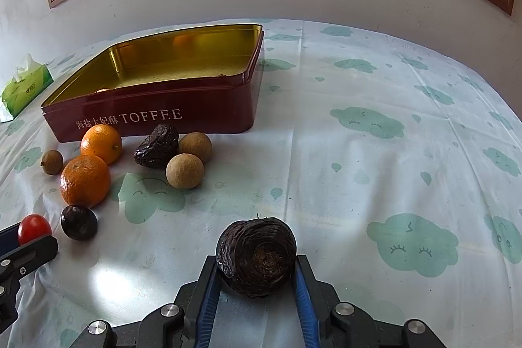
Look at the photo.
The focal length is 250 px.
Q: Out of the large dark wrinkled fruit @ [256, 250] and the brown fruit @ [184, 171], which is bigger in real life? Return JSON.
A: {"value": "large dark wrinkled fruit"}
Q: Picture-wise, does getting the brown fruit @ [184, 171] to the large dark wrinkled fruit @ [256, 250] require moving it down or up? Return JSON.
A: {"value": "down"}
